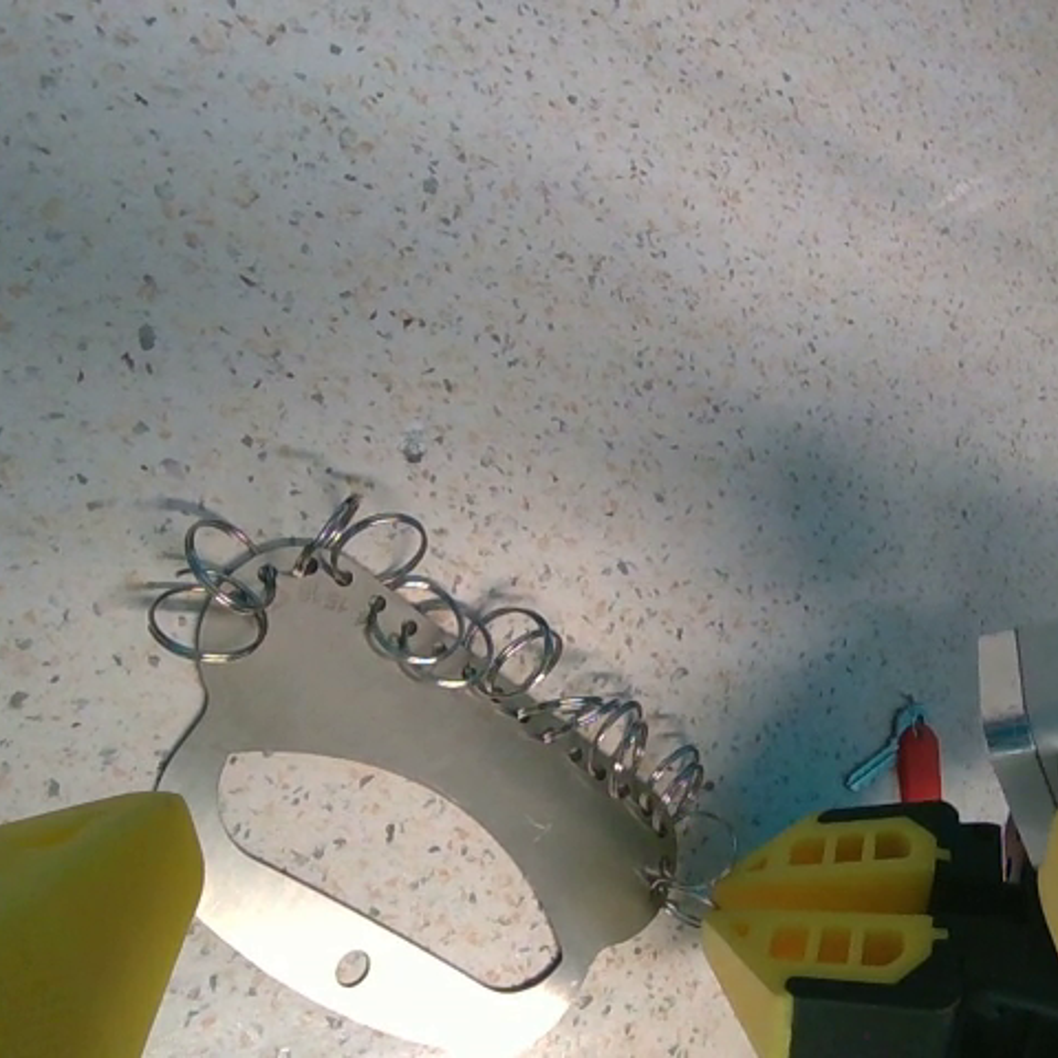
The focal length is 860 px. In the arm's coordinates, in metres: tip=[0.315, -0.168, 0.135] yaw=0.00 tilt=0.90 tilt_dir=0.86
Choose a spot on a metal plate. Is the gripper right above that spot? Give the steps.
Metal plate: pixel (314, 693)
Going straight down, the gripper lands at: (269, 752)
Gap right in the picture ≈ 0.009 m
Gap up in the picture ≈ 0.013 m
Picture right, in the arm's axes = (cos(yaw), sin(yaw)) = (cos(0.00), sin(0.00)) = (1.000, 0.000)
Picture up, in the arm's axes = (-sin(yaw), cos(yaw)) = (0.000, 1.000)
Move = gap right × picture right + gap up × picture up = 0.009 × (1.000, 0.000) + 0.013 × (0.000, 1.000) = (0.009, 0.013) m
Target = tip + move = (0.315, -0.168) + (0.009, 0.013) = (0.324, -0.155) m
Length of the move = √(0.009² + 0.013²) = 0.016 m
Lined up (within 0.02 m)? 0.016 < 0.02, so yes
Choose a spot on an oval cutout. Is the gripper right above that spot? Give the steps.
Oval cutout: pixel (358, 832)
Going straight down, the gripper lands at: (269, 752)
Gap right in the picture ≈ 0.022 m
Gap up in the picture ≈ -0.019 m
Picture right, in the arm's axes = (cos(yaw), sin(yaw)) = (cos(0.00), sin(0.00)) = (1.000, 0.000)
Picture up, in the arm's axes = (-sin(yaw), cos(yaw)) = (0.000, 1.000)
Move = gap right × picture right + gap up × picture up = 0.022 × (1.000, 0.000) + (-0.019) × (0.000, 1.000) = (0.022, -0.019) m
Target = tip + move = (0.315, -0.168) + (0.022, -0.019) = (0.337, -0.187) m
Length of the move = √(0.022² + (-0.019)²) = 0.029 m
Lined up (within 0.02 m)? 0.029 ≥ 0.02, so no
